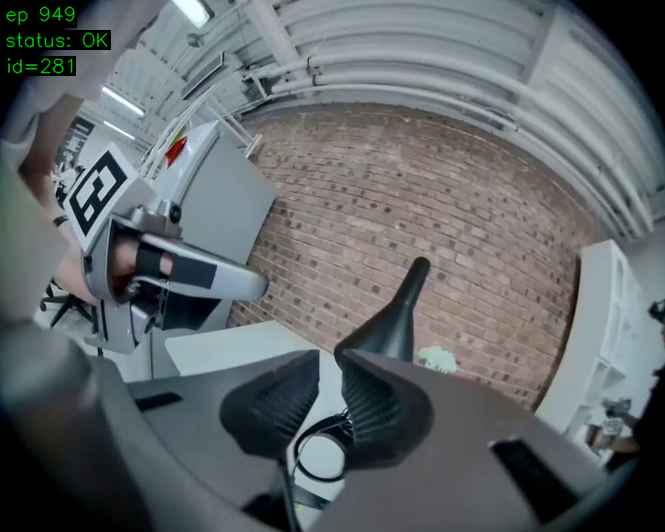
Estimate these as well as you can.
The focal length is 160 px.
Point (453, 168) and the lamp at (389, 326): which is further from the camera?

point (453, 168)

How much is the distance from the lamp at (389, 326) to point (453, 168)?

about 40.9 inches

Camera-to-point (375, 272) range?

about 30.3 inches

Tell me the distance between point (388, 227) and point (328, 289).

about 17.7 inches

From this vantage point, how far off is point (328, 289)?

about 32.4 inches

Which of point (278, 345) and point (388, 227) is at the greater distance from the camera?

point (388, 227)

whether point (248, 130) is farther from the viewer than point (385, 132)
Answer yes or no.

yes

